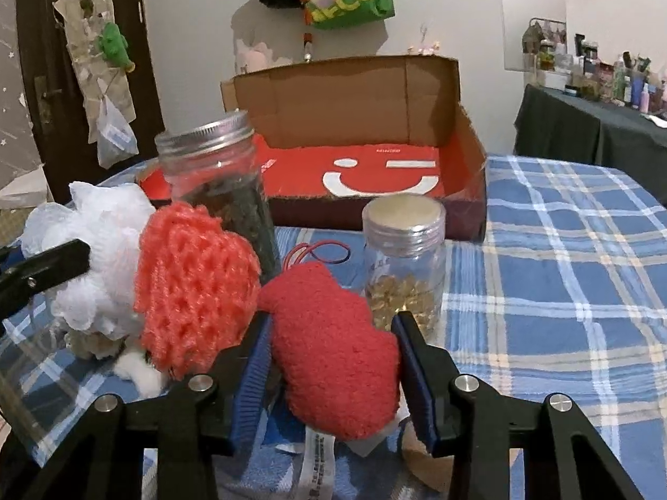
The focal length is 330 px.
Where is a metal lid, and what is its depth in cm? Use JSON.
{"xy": [402, 225], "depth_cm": 14.2}
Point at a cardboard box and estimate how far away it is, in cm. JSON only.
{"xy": [373, 100], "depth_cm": 45.5}
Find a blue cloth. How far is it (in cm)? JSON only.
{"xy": [585, 294], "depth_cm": 17.8}
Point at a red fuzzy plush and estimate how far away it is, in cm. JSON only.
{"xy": [338, 363], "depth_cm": 9.6}
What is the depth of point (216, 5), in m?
1.212
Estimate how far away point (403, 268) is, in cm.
15.0
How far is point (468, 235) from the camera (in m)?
0.251
